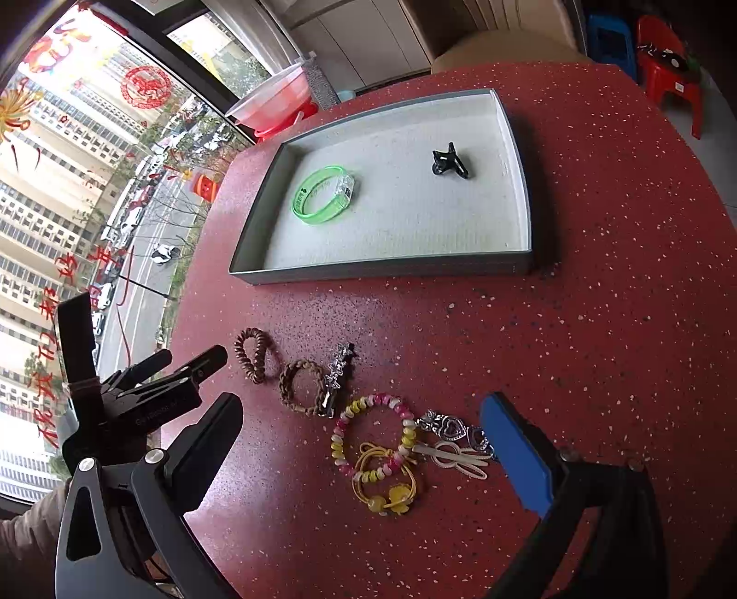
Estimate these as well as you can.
Operator: Depth-wise, how much farther is pixel [261, 478] than the silver heart clip at [454, 428]?
Robot: 61mm
Operator: Please estimate how far the yellow elastic at [384, 483] lies from the shallow grey tray at [382, 267].
Robot: 164mm
Operator: What's the z-distance of pixel [442, 437] from the camera?
Robot: 172mm
Operator: How far is the star clip at [338, 368] from where the picture was taken?
Robot: 222mm
